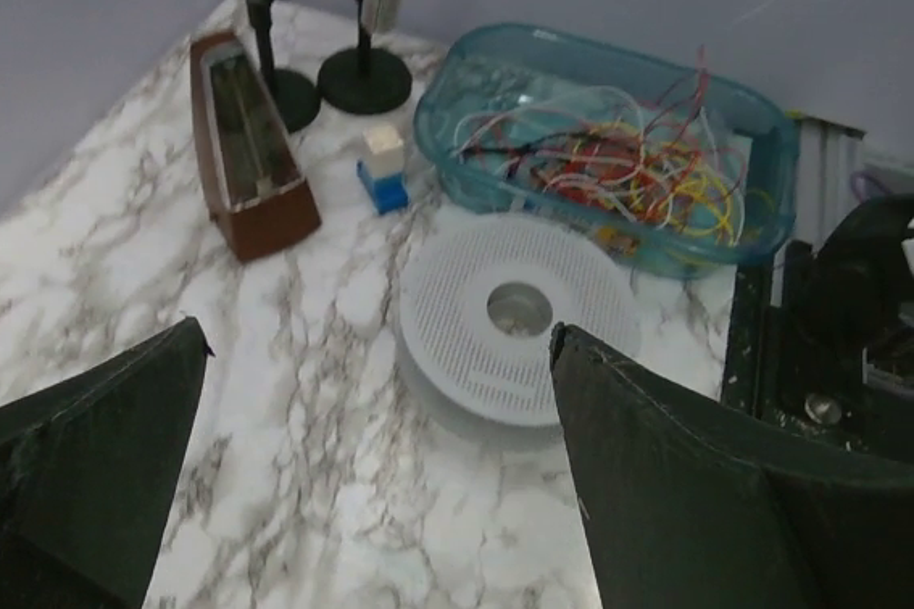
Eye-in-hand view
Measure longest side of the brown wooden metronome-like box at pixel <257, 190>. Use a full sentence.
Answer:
Measured along its longest side, the brown wooden metronome-like box at pixel <257, 190> is about 21 cm.
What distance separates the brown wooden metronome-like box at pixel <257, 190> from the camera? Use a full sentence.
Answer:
The distance between the lens and the brown wooden metronome-like box at pixel <257, 190> is 57 cm.
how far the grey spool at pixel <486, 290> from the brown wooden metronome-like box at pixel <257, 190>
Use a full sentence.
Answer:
Going straight from the grey spool at pixel <486, 290> to the brown wooden metronome-like box at pixel <257, 190> covers 22 cm.
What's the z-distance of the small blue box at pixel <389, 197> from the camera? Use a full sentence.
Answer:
The distance from the camera to the small blue box at pixel <389, 197> is 65 cm.
